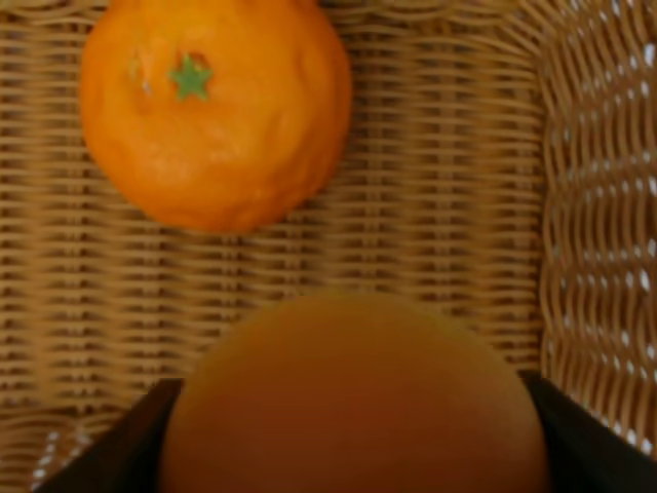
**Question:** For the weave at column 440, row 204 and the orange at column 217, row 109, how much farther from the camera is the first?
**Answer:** 2.2 in

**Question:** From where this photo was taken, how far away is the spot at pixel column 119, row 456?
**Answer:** 3.8 in

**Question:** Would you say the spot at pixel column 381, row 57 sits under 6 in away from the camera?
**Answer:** no

